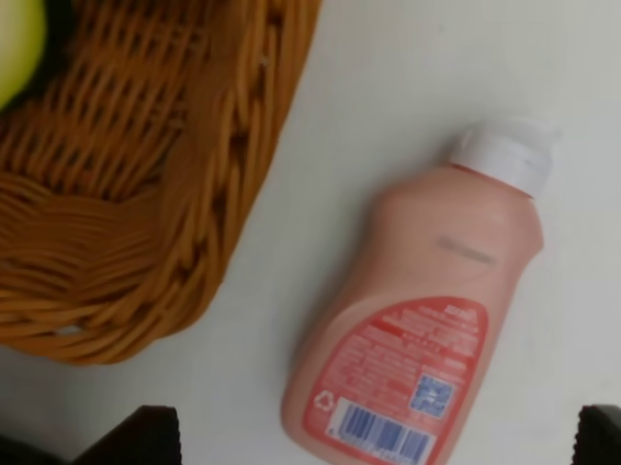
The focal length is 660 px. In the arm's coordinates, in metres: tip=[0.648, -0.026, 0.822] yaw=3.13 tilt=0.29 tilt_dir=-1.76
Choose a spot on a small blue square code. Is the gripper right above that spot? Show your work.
Small blue square code: at (430, 390)
Where the gripper would land: (358, 353)
Gap right in the picture ≈ 0.019 m
Gap up in the picture ≈ -0.011 m
Picture right, in the arm's axes = (cos(yaw), sin(yaw)) = (cos(3.13), sin(3.13)) = (-1.000, 0.012)
Picture up, in the arm's axes = (-sin(yaw), cos(yaw)) = (-0.012, -1.000)
Move = gap right · picture right + gap up · picture up = 0.019 · (-1.000, 0.012) + (-0.011) · (-0.012, -1.000) = (-0.019, 0.011) m
Goal = tip + move = (0.648, -0.026) + (-0.019, 0.011) = (0.629, -0.015) m
Distance to move = √((-0.019)² + 0.011²) = 0.022 m
Lined up (within 0.02 m)? 0.022 ≥ 0.02, so no
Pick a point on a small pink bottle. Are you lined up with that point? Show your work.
Small pink bottle: at (422, 330)
Where the gripper would land: (358, 353)
Gap right in the picture ≈ 0.017 m
Gap up in the picture ≈ 0.006 m
Picture right, in the arm's axes = (cos(yaw), sin(yaw)) = (cos(3.13), sin(3.13)) = (-1.000, 0.012)
Picture up, in the arm's axes = (-sin(yaw), cos(yaw)) = (-0.012, -1.000)
Move = gap right · picture right + gap up · picture up = 0.017 · (-1.000, 0.012) + 0.006 · (-0.012, -1.000) = (-0.017, -0.006) m
Goal = tip + move = (0.648, -0.026) + (-0.017, -0.006) = (0.631, -0.032) m
Distance to move = √((-0.017)² + (-0.006)²) = 0.018 m
Lined up (within 0.02 m)? 0.018 < 0.02, so yes
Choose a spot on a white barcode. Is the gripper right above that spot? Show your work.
White barcode: at (383, 431)
Where the gripper would land: (358, 353)
Gap right in the picture ≈ 0.006 m
Gap up in the picture ≈ -0.022 m
Picture right, in the arm's axes = (cos(yaw), sin(yaw)) = (cos(3.13), sin(3.13)) = (-1.000, 0.012)
Picture up, in the arm's axes = (-sin(yaw), cos(yaw)) = (-0.012, -1.000)
Move = gap right · picture right + gap up · picture up = 0.006 · (-1.000, 0.012) + (-0.022) · (-0.012, -1.000) = (-0.006, 0.022) m
Goal = tip + move = (0.648, -0.026) + (-0.006, 0.022) = (0.642, -0.004) m
Distance to move = √((-0.006)² + 0.022²) = 0.023 m
Lined up (within 0.02 m)? 0.023 ≥ 0.02, so no
